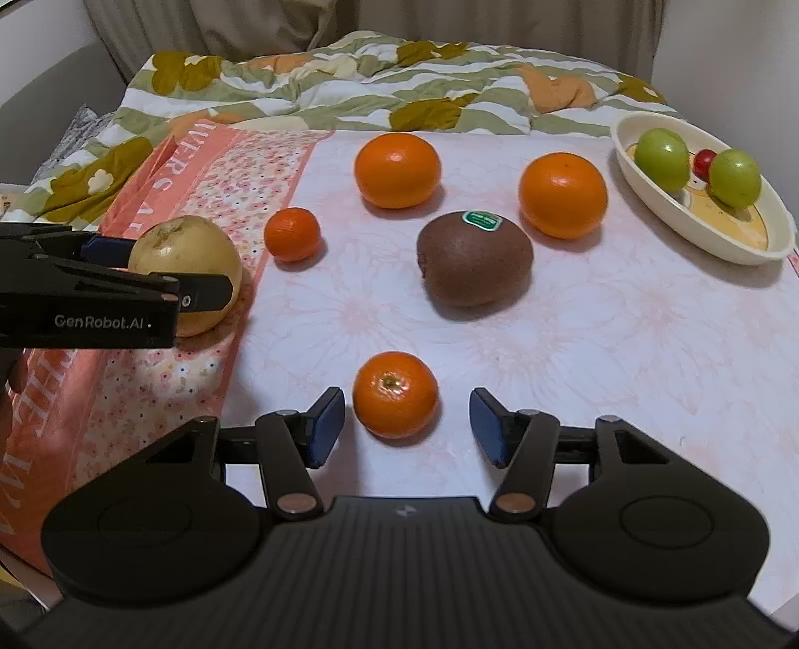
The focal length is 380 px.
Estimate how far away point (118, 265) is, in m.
0.18
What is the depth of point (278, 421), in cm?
9.4
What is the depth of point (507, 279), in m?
0.18
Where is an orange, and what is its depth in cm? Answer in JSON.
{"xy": [562, 190], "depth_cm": 19.8}
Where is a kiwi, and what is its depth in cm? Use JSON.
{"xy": [475, 257], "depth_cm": 17.7}
